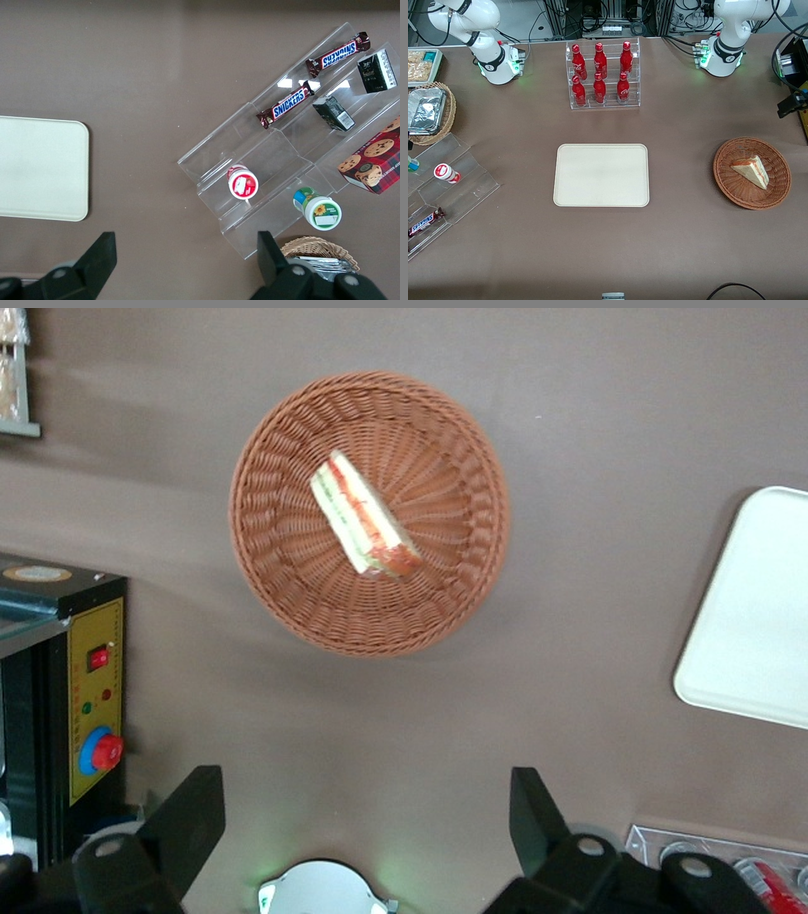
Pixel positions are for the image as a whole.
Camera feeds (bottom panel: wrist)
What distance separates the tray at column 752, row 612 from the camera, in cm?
56.8

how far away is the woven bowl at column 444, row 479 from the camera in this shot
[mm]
533

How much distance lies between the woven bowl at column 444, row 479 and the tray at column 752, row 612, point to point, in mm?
390

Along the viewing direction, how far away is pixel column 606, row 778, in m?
0.636

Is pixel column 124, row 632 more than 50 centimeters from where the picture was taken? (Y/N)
Y

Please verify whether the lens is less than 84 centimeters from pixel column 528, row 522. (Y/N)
Y

